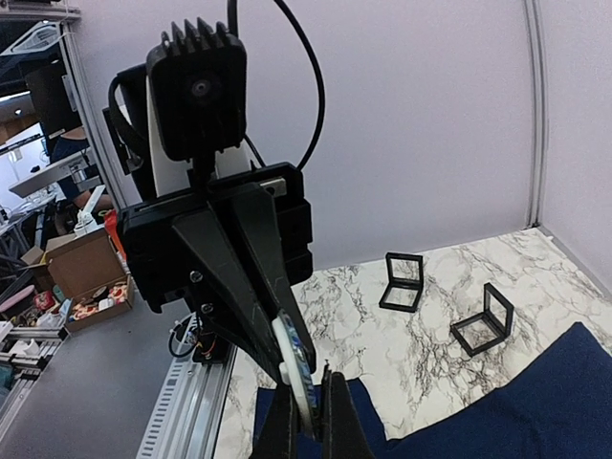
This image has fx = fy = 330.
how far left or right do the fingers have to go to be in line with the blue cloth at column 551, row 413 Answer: right by 331 mm
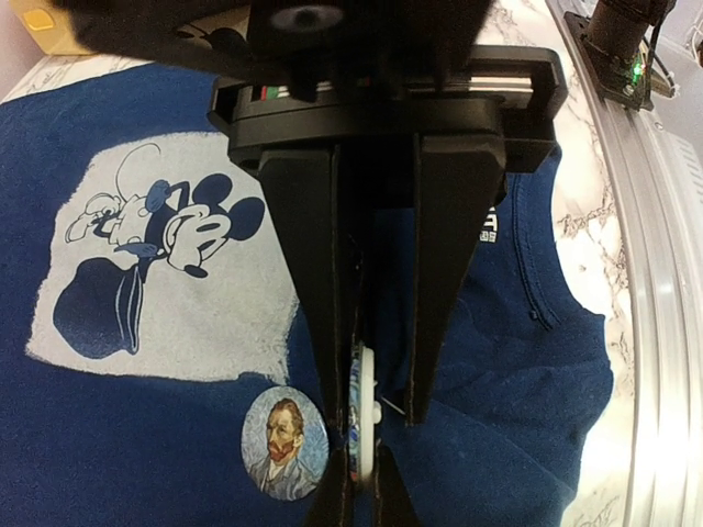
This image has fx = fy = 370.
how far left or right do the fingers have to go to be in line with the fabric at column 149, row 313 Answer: left by 113 mm
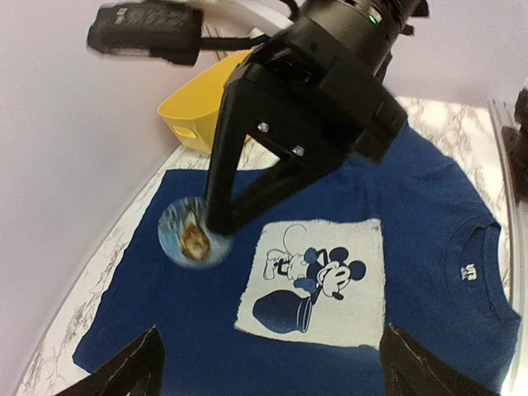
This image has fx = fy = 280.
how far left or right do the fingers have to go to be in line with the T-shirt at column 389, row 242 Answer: right by 160 mm
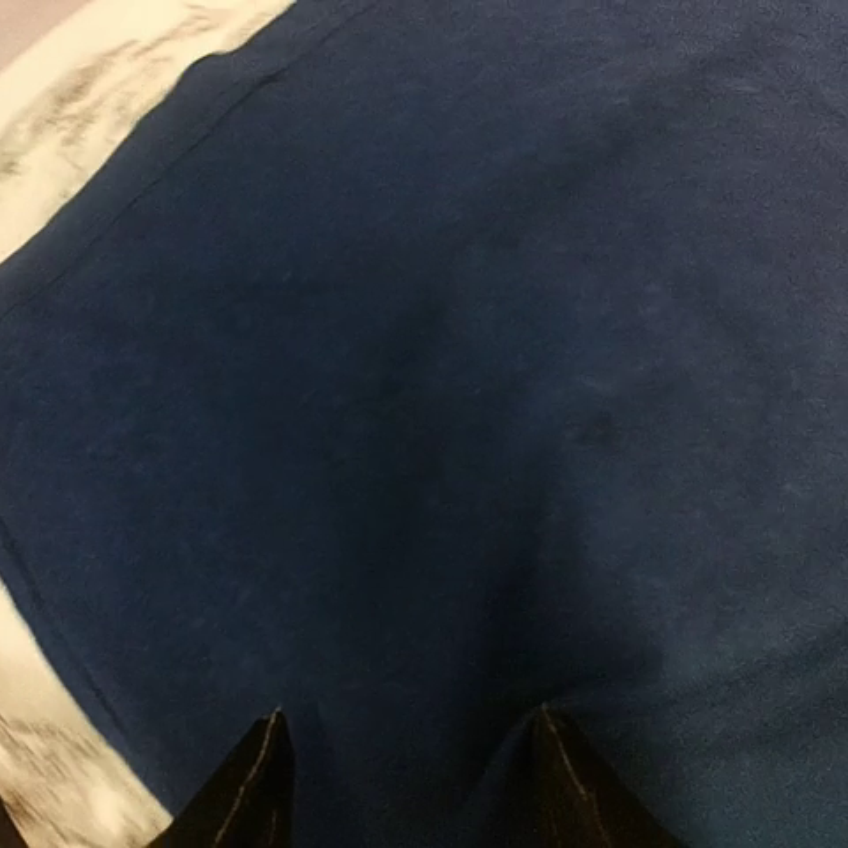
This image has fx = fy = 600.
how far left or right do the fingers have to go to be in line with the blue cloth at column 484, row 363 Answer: right by 13 mm
